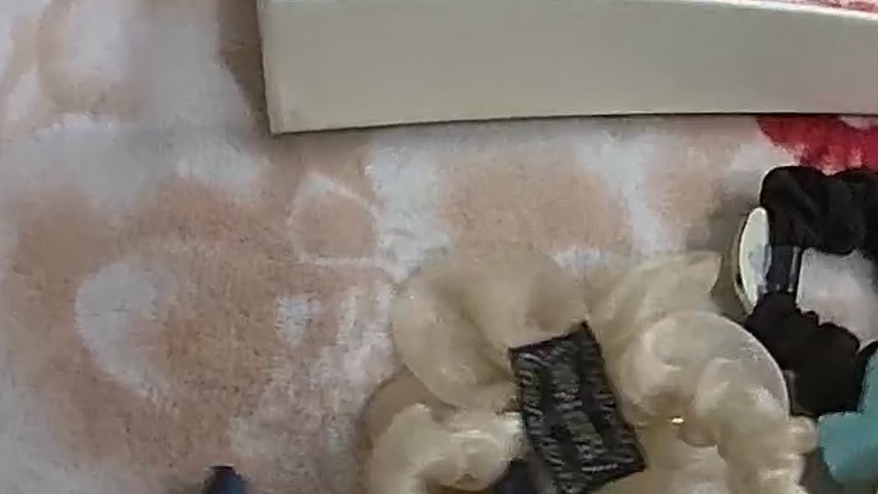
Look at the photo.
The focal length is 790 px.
proximity winner the black scrunchie @ (853, 211) vs the cream scrunchie @ (703, 395):
the cream scrunchie
breadth of the small dark label @ (576, 429):
1.5 centimeters
the black scrunchie @ (853, 211)–the cream scrunchie @ (703, 395) distance:
7.0 centimeters
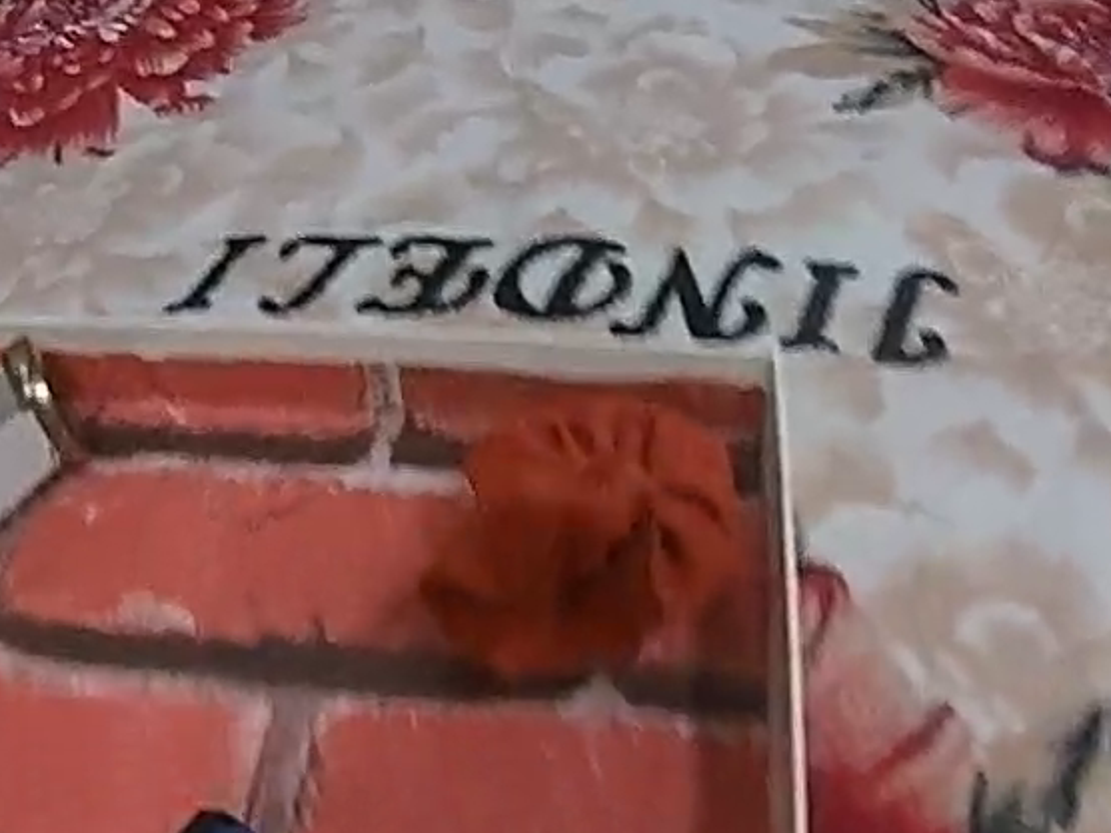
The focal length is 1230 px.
breadth of the soft scrunchie @ (594, 536):
7.9 centimeters
